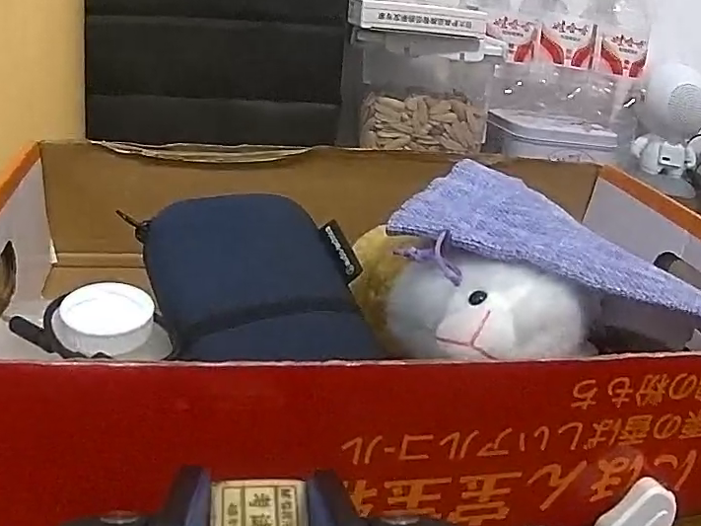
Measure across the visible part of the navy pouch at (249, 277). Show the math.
Actual size ≈ 7.0 cm
Opposite edges: (149, 279), (345, 276)
Size in pixels = √((345 - 149)² + (279 - 276)²) = 196 px
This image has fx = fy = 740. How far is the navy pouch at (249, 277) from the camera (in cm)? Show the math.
Distance from the camera = focal length · actual size / size in pixels = 740 · 7.0 / 196 = 26.4 cm
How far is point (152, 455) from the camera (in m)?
0.179
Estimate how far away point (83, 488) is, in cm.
18.2
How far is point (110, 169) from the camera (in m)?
0.371
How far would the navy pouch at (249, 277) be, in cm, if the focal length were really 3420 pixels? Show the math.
Distance from the camera = focal length · actual size / size in pixels = 3420 · 7.0 / 196 = 122.1 cm
